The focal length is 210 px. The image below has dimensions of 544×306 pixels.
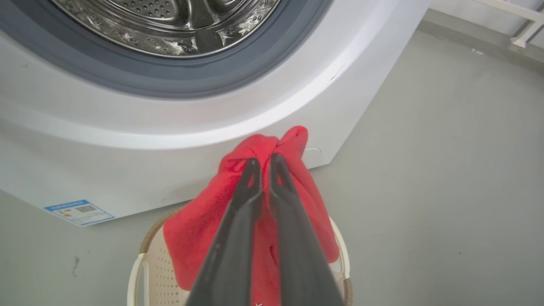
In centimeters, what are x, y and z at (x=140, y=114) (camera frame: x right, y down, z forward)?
(-17.5, -4.3, 28.1)

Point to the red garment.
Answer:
[307, 193]

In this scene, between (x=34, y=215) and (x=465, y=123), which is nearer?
(x=34, y=215)

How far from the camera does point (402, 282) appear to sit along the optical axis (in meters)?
0.45

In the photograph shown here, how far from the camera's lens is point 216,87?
0.28 m

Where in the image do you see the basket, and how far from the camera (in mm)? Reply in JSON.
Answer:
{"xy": [140, 267], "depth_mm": 293}

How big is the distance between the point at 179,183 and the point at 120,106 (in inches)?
7.62

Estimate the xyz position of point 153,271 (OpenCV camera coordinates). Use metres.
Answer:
(-0.183, 0.196, 0.324)

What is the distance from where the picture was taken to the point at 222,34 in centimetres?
55.5

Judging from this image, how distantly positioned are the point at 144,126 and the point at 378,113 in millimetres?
758

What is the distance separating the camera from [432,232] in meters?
0.52

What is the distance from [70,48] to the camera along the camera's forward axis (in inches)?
7.74

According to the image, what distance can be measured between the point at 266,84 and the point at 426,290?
0.55 meters

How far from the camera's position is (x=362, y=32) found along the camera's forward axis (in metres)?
0.28

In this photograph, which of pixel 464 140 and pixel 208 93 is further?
pixel 464 140

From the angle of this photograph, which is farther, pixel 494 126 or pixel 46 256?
pixel 494 126

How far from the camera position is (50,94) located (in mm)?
222

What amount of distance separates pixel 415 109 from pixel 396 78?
194mm

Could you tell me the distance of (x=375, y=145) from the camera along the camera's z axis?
2.237 ft
